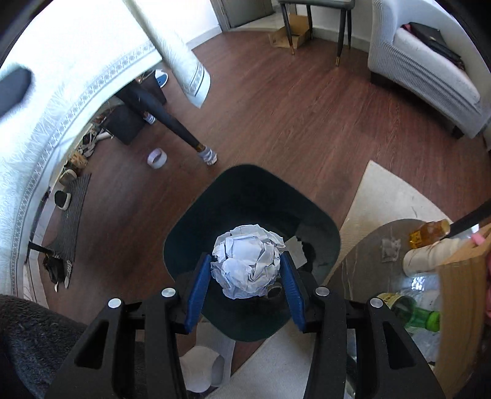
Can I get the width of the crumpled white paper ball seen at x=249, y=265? Roughly 47 mm.
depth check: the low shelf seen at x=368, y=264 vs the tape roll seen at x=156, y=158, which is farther The tape roll.
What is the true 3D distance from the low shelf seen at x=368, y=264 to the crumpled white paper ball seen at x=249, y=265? Roughly 342 mm.
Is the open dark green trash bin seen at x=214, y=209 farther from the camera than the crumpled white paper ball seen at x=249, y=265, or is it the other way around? The open dark green trash bin.
